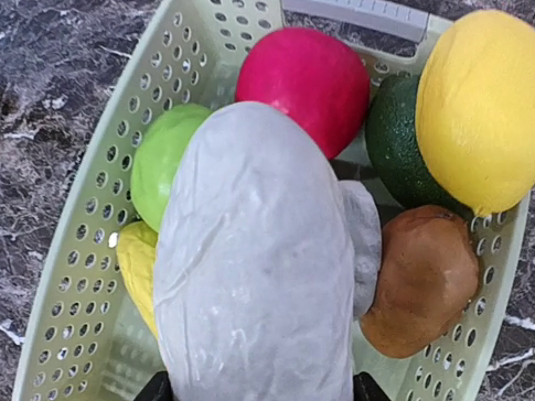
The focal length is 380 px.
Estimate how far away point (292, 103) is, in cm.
17.9
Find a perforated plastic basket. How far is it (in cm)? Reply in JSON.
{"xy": [89, 358], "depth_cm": 21.5}
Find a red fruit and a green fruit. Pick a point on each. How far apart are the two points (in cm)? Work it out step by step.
Red fruit: at (300, 72), depth ≈ 18.1 cm
Green fruit: at (158, 155), depth ≈ 17.8 cm
Gap across the image ≈ 8.2 cm
Depth gap = 18.1 − 17.8 = 0.3 cm
Distance = √(gap across the image² + depth gap²) = √(8.2² + 0.3²) = 8.2 cm
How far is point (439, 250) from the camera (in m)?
0.147
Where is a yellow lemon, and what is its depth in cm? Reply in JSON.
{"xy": [491, 97], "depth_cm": 11.6}
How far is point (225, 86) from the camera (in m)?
0.262
